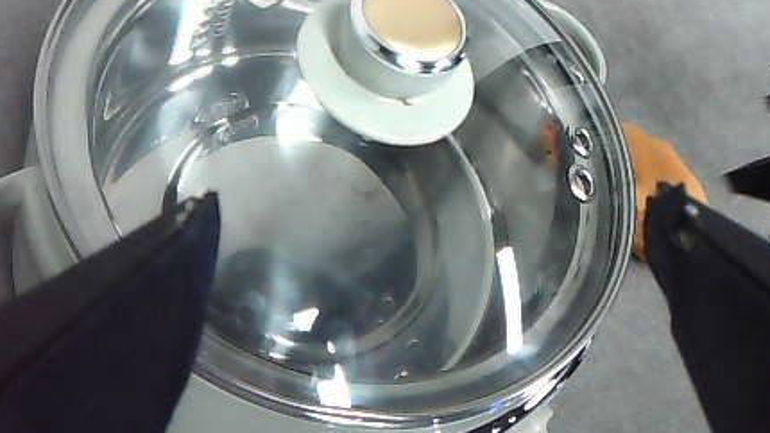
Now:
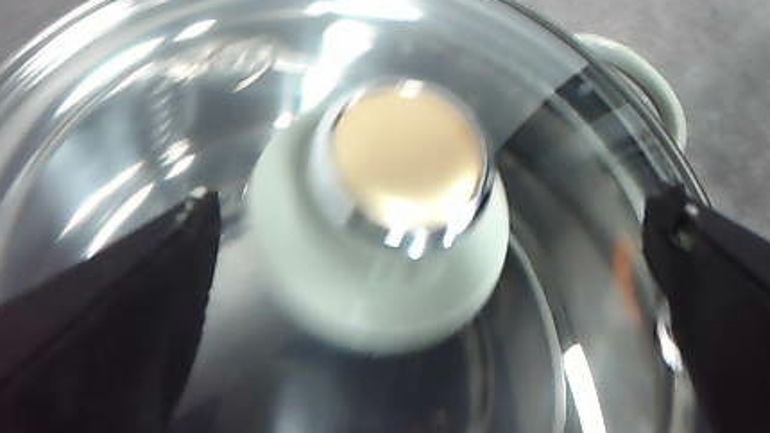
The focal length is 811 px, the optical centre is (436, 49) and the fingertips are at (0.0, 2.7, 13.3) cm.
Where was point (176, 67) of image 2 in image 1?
out of view
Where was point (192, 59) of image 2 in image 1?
out of view
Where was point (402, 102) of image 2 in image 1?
out of view
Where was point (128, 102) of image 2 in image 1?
[186, 2]
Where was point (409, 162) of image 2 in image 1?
[413, 24]
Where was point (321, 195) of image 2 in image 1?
[354, 39]
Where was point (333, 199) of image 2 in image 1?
[364, 38]
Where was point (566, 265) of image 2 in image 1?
[497, 165]
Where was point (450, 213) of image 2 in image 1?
[436, 58]
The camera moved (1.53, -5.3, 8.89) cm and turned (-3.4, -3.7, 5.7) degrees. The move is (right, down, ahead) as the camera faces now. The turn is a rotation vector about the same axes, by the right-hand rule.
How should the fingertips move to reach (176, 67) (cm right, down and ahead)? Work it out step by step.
Same point in image 1: out of view, so can't triangulate
Depth ≈ 28.4 cm
Right of the camera = (x - centre x) * depth / focal length = (176 - 436) * 28.4 / 811 = -9.1 cm
Down from the camera = (y - centre y) * depth / focal length = (67 - 49) * 28.4 / 811 = 0.6 cm
From the fingertips = (right, down, depth) - fingertips = (-9.1, 0.6, 28.4) - (0.0, 2.7, 13.3) = (-9.1, -2.1, 15.1) cm
Between the fingers? no
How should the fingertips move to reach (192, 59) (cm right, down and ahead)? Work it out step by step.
Same point in image 1: out of view, so can't triangulate
Depth ≈ 28.8 cm
Right of the camera = (x - centre x) * depth / focal length = (192 - 436) * 28.8 / 811 = -8.7 cm
Down from the camera = (y - centre y) * depth / focal length = (59 - 49) * 28.8 / 811 = 0.4 cm
From the fingertips = (right, down, depth) - fingertips = (-8.7, 0.4, 28.8) - (0.0, 2.7, 13.3) = (-8.7, -2.3, 15.5) cm
Between the fingers? no
